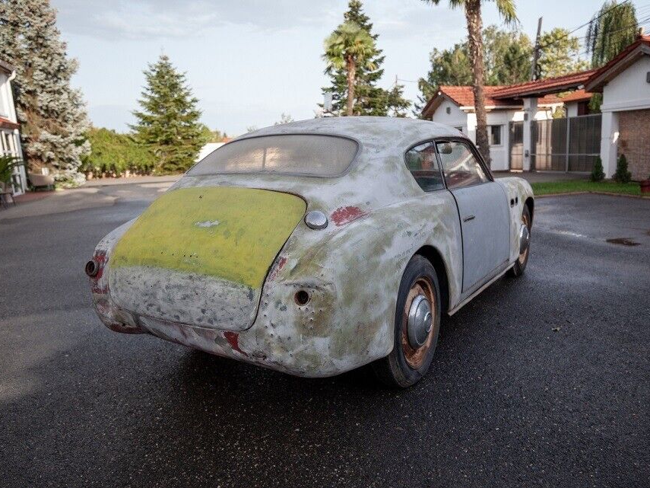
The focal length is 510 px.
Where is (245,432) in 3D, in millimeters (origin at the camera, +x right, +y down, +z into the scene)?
(-412, 974, 2663)

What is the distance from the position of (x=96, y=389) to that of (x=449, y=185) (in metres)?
2.73

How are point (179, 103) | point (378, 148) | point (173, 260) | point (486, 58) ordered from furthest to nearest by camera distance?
point (486, 58) > point (179, 103) > point (378, 148) > point (173, 260)

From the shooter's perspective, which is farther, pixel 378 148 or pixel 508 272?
pixel 508 272

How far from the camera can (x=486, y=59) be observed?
70066 mm

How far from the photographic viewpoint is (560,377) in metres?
3.14

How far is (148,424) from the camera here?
2.78 metres

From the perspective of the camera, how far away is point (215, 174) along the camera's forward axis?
346cm

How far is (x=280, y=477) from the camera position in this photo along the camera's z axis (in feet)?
7.46

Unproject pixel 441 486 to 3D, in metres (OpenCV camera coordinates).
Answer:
(0.50, 1.03, 2.18)

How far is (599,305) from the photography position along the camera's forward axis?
14.7ft

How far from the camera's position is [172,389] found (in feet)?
10.5

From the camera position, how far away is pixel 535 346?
3.63m

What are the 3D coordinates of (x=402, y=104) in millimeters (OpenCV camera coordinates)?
(7303, -13092, 48124)

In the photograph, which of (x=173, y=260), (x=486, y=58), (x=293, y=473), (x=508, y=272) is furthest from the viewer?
(x=486, y=58)

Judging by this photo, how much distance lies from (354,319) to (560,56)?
61193 mm

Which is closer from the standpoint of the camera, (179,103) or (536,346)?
(536,346)

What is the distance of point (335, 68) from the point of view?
3023cm

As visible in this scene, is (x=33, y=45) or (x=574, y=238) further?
(x=33, y=45)

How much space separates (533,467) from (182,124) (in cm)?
4344

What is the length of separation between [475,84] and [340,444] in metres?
15.3

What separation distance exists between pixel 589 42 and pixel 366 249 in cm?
3369

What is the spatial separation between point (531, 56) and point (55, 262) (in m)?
59.0
